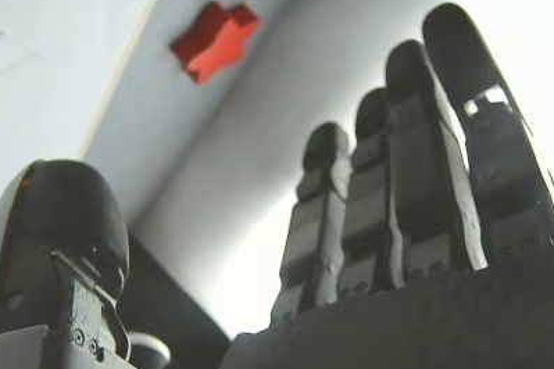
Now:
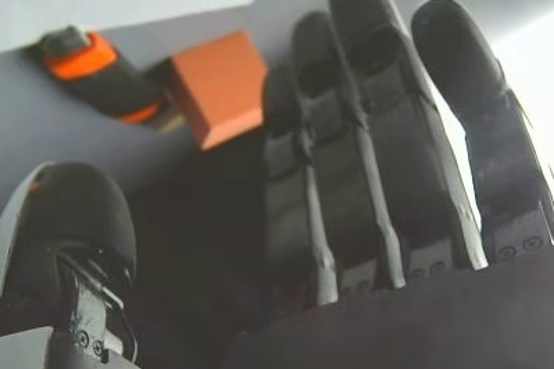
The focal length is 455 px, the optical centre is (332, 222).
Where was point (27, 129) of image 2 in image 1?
out of view
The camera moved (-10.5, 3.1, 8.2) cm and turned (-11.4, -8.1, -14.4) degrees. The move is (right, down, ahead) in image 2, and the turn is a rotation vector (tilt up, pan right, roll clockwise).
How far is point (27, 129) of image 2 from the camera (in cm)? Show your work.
Same point in image 1: out of view, so can't triangulate
Depth ≈ 29.5 cm
